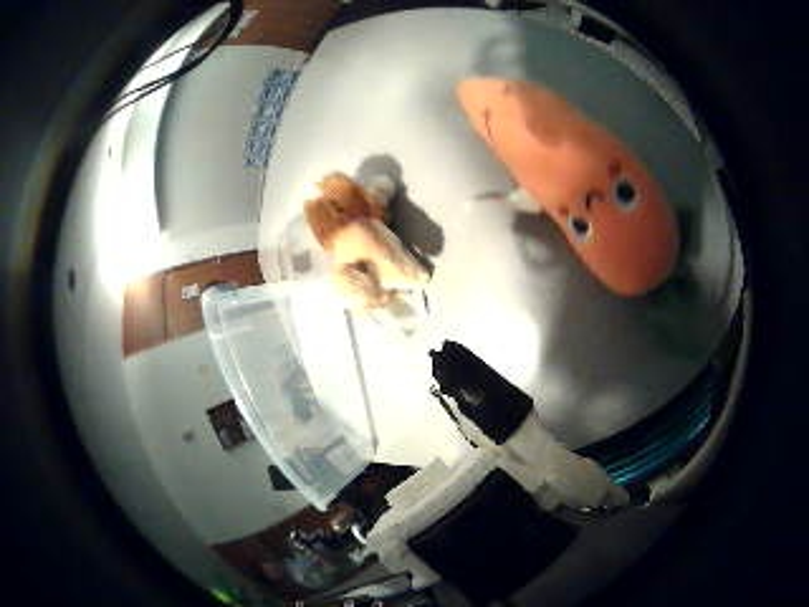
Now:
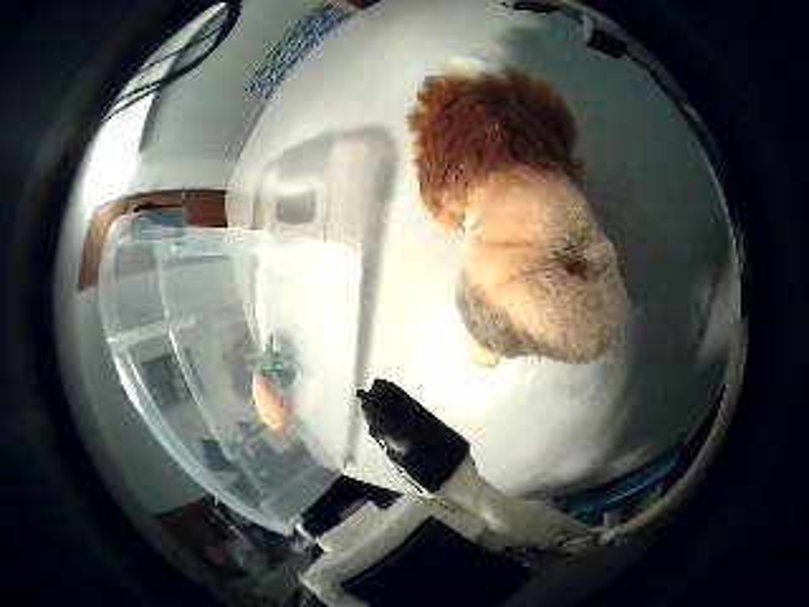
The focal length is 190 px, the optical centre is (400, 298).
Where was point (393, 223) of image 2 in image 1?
hidden
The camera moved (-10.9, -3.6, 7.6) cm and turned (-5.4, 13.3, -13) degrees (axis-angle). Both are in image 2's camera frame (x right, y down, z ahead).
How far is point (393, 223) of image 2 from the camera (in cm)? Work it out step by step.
Same point in image 1: hidden, so can't triangulate
Estimated depth ≈ 14.9 cm
